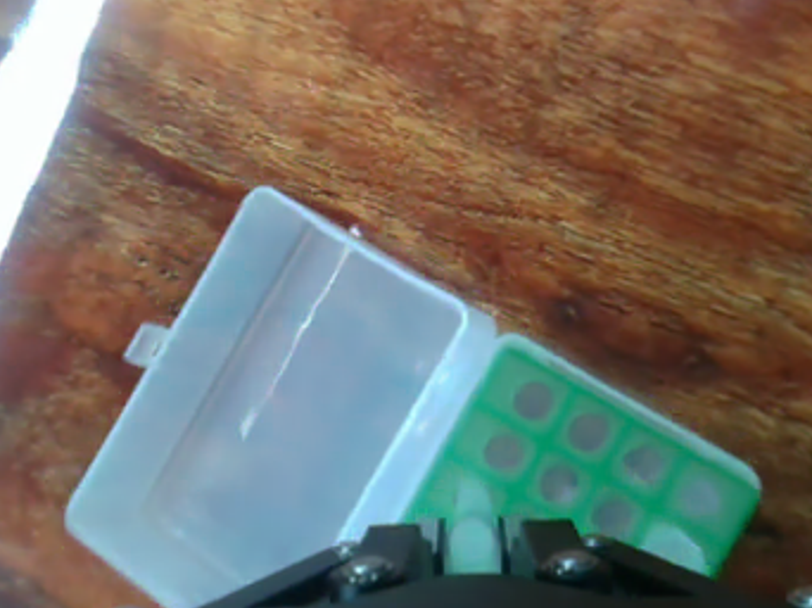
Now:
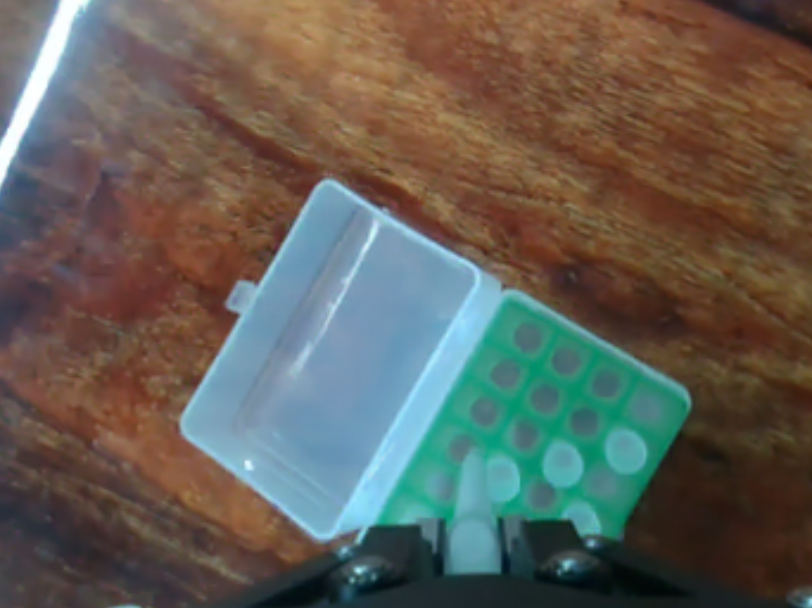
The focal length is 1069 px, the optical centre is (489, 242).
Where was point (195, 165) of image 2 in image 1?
[88, 198]
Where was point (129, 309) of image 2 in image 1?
[13, 386]
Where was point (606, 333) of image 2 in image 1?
[620, 383]
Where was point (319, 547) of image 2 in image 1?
out of view
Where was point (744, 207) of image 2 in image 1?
[785, 214]
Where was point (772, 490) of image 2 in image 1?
out of view
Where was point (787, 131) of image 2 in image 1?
out of view
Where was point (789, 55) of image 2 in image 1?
out of view
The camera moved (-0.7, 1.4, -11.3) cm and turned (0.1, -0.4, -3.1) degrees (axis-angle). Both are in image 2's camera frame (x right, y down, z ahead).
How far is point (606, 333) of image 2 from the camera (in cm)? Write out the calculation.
Same point in image 1: (620, 383)
Lens distortion: small
With the camera's turn undone = (620, 383) rotated by (-0.1, 0.4, 3.1) degrees = (620, 392)
Disparity in y = 392 - 333 = 59 px
Pixels from centre = 392 - 242 = 150 px
Depth = (focal length × move down - pixels from centre × move ahead) / disparity = (1069 × 1.4 - 150 × (-11.3)) / 59 = (1496.6 - (-1695)) / 59 = 3191.6 / 59 = 54.1 cm
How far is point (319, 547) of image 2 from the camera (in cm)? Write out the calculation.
Same point in image 1: out of view, so can't triangulate
Estimated depth ≈ 54.4 cm
